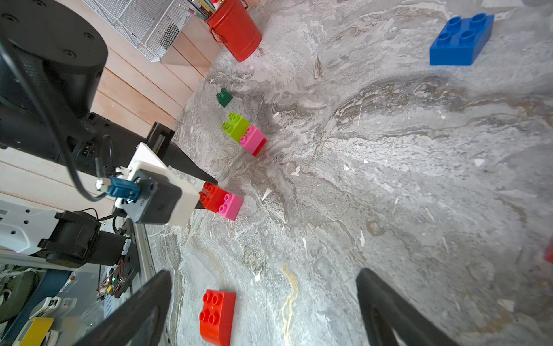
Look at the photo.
Question: Along the approach direction, how far is the pink brick near 233,202 past the fingertips?
[A] 0.072 meters
[B] 0.165 meters
[C] 0.047 meters
[D] 0.109 meters
Answer: B

Question: Along the approach direction, how far is the small lego assembly near 217,311 past the fingertips?
[A] 0.062 meters
[B] 0.123 meters
[C] 0.031 meters
[D] 0.244 meters
Answer: A

Question: Along the approach direction, how far is the blue brick near 465,34 past the fingertips?
[A] 1.270 meters
[B] 0.141 meters
[C] 0.610 meters
[D] 0.293 meters
Answer: B

Question: Along the approach direction, how far is the lime green brick near 235,127 past the fingertips?
[A] 0.135 meters
[B] 0.213 meters
Answer: B

Question: The gripper must shift which way to line up with the small lego assembly near 217,311, left or right?
[A] right
[B] left
Answer: B

